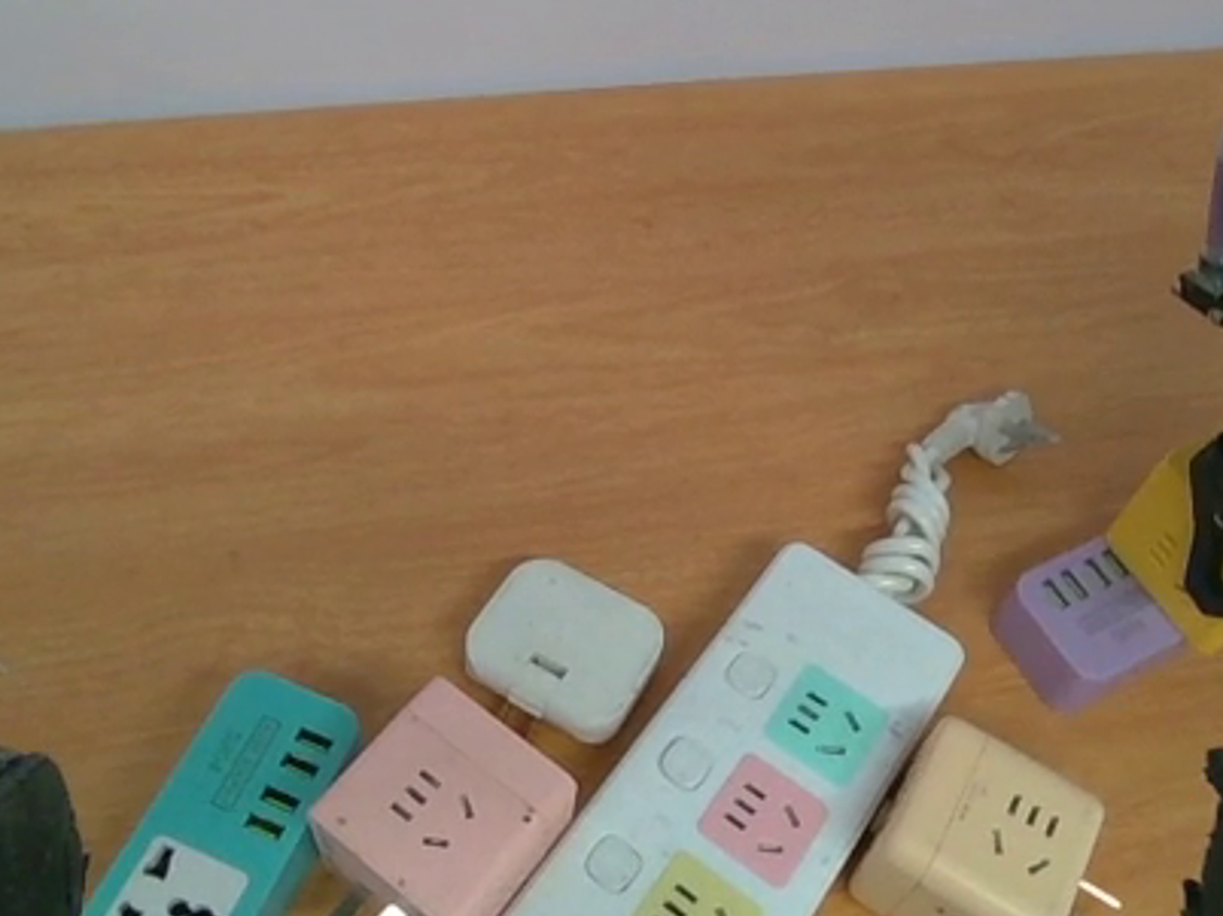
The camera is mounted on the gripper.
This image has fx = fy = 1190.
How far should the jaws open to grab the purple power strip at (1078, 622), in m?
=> 0.055 metres
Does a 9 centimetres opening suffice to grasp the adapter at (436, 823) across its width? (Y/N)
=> Y
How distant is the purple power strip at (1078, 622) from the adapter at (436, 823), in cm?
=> 25.0 centimetres
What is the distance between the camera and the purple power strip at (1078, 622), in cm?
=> 44.8 centimetres
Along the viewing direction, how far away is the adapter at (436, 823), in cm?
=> 35.4 centimetres
